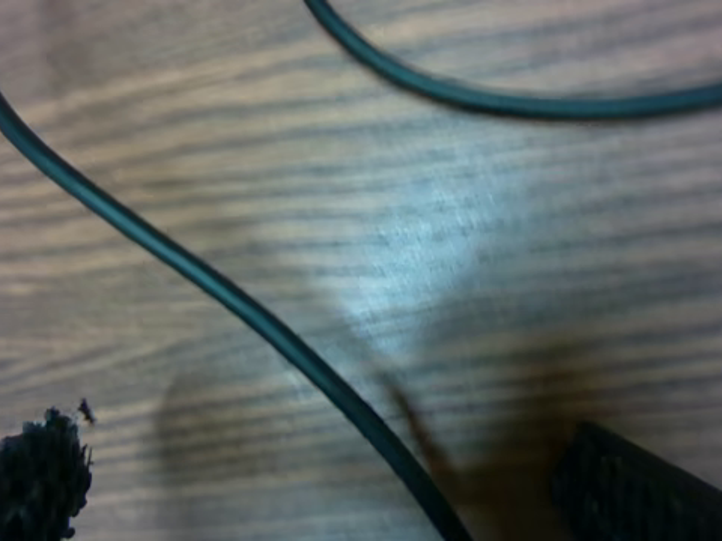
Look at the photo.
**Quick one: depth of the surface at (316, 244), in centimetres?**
11.6 cm.

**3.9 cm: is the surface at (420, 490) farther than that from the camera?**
Yes

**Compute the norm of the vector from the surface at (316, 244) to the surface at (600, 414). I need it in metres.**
I get 0.071 m.

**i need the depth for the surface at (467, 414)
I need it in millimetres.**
I'd say 107 mm.

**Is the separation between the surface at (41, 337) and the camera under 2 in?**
No

